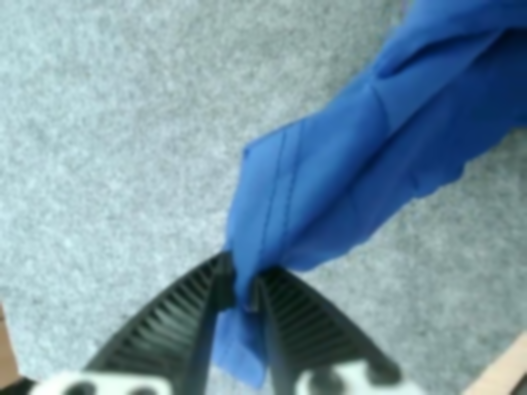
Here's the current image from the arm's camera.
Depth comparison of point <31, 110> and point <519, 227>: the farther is point <31, 110>.
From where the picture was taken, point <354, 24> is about 0.20 m away.
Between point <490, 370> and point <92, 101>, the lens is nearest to point <490, 370>.
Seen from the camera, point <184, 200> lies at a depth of 0.26 m.
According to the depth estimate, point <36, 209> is 0.32 m from the camera.
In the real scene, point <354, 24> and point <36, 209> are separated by 0.29 m, point to point.
